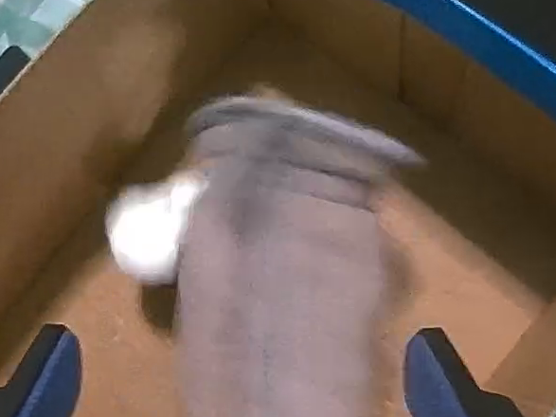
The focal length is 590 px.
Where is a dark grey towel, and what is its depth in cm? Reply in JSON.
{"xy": [281, 258], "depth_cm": 24.5}
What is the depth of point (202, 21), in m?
0.292
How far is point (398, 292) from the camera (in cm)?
27.4
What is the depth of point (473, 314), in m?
0.262
